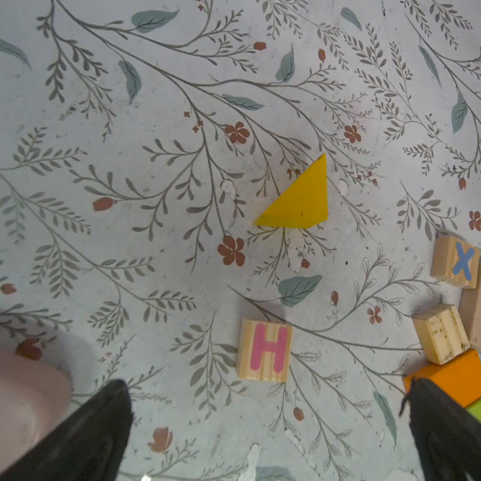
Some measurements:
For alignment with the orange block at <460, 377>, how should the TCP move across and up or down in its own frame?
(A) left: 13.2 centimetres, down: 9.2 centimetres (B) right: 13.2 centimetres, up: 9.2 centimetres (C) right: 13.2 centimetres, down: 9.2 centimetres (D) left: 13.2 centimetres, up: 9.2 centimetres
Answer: C
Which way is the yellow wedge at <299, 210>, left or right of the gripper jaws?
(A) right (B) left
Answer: A
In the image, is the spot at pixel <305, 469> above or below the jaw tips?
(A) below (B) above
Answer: A
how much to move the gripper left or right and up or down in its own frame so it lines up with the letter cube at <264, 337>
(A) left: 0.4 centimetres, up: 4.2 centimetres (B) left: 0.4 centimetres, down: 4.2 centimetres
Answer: B
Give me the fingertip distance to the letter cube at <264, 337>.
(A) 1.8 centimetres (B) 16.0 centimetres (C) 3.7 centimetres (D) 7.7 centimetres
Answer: D
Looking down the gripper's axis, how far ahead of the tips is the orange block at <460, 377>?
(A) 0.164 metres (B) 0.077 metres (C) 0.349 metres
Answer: B
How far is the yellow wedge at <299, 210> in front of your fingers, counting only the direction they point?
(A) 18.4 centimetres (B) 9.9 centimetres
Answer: B
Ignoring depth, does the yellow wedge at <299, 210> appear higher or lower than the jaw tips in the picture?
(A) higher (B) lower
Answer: A
